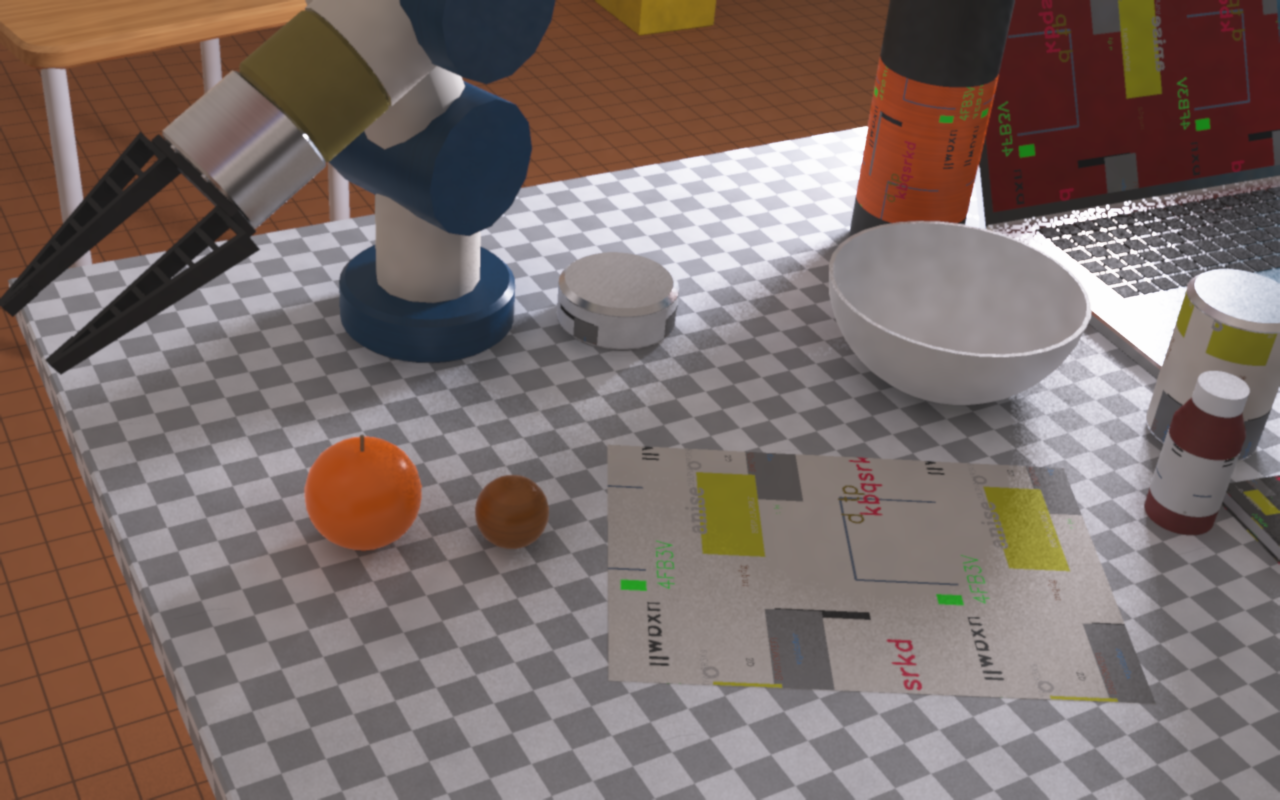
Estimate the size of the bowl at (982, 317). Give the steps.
Real span ≈ 17.6 cm
Endpoints: (830, 298), (1083, 330)
Apparent span = √((1083 − 830)² + (330 − 298)²) = 255 px
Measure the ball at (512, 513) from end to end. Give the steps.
Real span ≈ 4.1 cm
Endpoints: (512, 475), (512, 548)
Apparent span = 548 − 475 = 73 px
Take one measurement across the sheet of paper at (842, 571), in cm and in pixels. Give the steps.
Real span ≈ 29.6 cm
Endpoints: (608, 562), (1108, 583)
Apparent span = √((1108 − 608)² + (583 − 562)²) = 500 px
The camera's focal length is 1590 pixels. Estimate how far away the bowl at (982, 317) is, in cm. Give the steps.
Distance from the camera = focal length × real span ÷ apparent span = 1590 × 17.6 ÷ 255 = 109.7 cm
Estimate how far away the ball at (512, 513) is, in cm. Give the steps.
Distance from the camera = focal length × real span ÷ apparent span = 1590 × 4.1 ÷ 73 = 89.3 cm
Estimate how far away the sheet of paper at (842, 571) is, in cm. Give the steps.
Distance from the camera = focal length × real span ÷ apparent span = 1590 × 29.6 ÷ 500 = 94.1 cm
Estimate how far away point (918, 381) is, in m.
1.034
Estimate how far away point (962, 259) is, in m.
1.154
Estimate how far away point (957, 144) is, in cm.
116.7
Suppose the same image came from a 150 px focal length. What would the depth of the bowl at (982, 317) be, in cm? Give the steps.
Distance from the camera = focal length × real span ÷ apparent span = 150 × 17.6 ÷ 255 = 10.4 cm
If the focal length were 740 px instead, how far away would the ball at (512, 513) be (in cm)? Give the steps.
Distance from the camera = focal length × real span ÷ apparent span = 740 × 4.1 ÷ 73 = 41.6 cm
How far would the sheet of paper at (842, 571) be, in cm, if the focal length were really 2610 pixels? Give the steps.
Distance from the camera = focal length × real span ÷ apparent span = 2610 × 29.6 ÷ 500 = 154.5 cm
